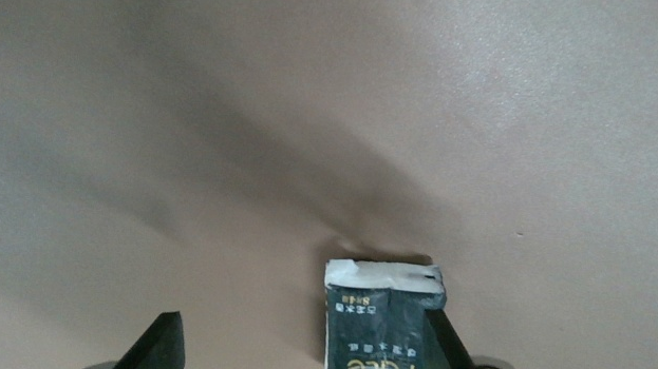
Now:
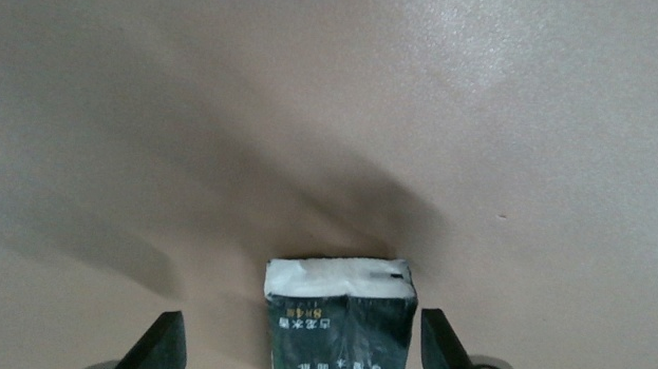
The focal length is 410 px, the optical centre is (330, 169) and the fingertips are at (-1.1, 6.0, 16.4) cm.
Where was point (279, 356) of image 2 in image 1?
[334, 336]
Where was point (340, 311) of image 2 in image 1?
[384, 301]
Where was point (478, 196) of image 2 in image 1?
[499, 216]
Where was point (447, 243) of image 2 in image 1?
[473, 254]
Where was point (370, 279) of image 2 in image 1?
[408, 278]
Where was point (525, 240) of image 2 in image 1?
[540, 255]
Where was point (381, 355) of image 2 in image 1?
[416, 340]
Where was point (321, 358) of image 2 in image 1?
[367, 340]
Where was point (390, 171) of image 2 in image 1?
[425, 191]
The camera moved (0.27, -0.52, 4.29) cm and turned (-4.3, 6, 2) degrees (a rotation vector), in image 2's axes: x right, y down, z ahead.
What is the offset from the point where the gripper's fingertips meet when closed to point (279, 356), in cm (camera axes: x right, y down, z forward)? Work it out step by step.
In image 1: (334, 336)
Lens distortion: small
With the camera's turn undone = (334, 336) rotated by (4.3, -6, -2) degrees = (297, 302)
Disparity in y = 302 − 356 = -54 px
Pixels from centre = 302 − 169 = 133 px
Depth = (focal length × move down − pixels from centre × move ahead) ÷ disparity = (410 × (-0.52) − 133 × 4.29) ÷ (-54) = (-213.2 − 570.57) ÷ (-54) = -783.77 ÷ (-54) = 14.5 cm
Right of the camera = (x − centre x) × depth ÷ focal length = (279 − 330) × 14.5 ÷ 410 = -1.8 cm
Down from the camera = (y − centre y) × depth ÷ focal length = (356 − 169) × 14.5 ÷ 410 = 6.6 cm
From the fingertips = (right, down, depth) − fingertips = (-1.8, 6.6, 14.5) − (-1.1, 6.0, 16.4) = (-0.7, 0.6, -1.9) cm
Between the fingers? yes
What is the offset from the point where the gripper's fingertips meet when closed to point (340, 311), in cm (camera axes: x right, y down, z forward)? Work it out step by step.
In image 1: (384, 301)
Lens distortion: small
With the camera's turn undone = (384, 301) rotated by (4.3, -6, -2) degrees = (344, 266)
Disparity in y = 266 − 311 = -45 px
Pixels from centre = 266 − 169 = 97 px
Depth = (focal length × move down − pixels from centre × move ahead) ÷ disparity = (410 × (-0.52) − 97 × 4.29) ÷ (-45) = (-213.2 − 416.13) ÷ (-45) = -629.33 ÷ (-45) = 14.0 cm
Right of the camera = (x − centre x) × depth ÷ focal length = (340 − 330) × 14.0 ÷ 410 = 0.3 cm
Down from the camera = (y − centre y) × depth ÷ focal length = (311 − 169) × 14.0 ÷ 410 = 4.8 cm
From the fingertips = (right, down, depth) − fingertips = (0.3, 4.8, 14.0) − (-1.1, 6.0, 16.4) = (1.4, -1.2, -2.4) cm
Between the fingers? maybe
